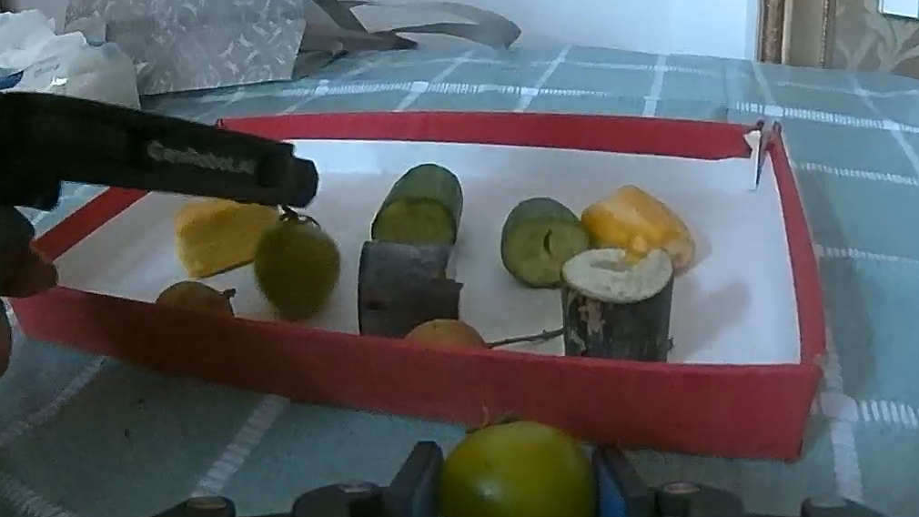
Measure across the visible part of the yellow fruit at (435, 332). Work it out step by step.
Real span ≈ 2.0 cm
Endpoints: (410, 332), (480, 334)
Apparent span = √((480 - 410)² + (334 - 332)²) = 70 px
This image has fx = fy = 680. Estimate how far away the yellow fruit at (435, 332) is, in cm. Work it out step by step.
Depth = focal length · real span / apparent span = 680 · 2.0 / 70 = 19.4 cm
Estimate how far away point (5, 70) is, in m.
0.450
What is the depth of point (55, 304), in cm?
22.2
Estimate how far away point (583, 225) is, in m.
0.260
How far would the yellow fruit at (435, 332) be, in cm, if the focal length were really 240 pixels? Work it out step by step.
Depth = focal length · real span / apparent span = 240 · 2.0 / 70 = 6.9 cm
